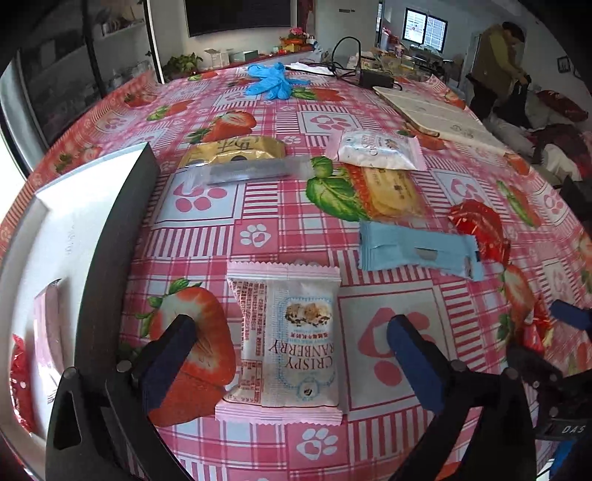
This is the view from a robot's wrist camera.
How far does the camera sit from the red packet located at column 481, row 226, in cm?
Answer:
Roughly 12.4 cm.
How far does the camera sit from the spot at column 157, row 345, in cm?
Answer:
Roughly 7.5 cm.
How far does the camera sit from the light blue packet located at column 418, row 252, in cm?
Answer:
Roughly 12.1 cm.
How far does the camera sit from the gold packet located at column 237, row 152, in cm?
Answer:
Roughly 17.5 cm.
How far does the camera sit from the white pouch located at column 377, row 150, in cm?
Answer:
Roughly 14.9 cm.
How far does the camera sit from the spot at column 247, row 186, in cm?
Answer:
Roughly 17.0 cm.
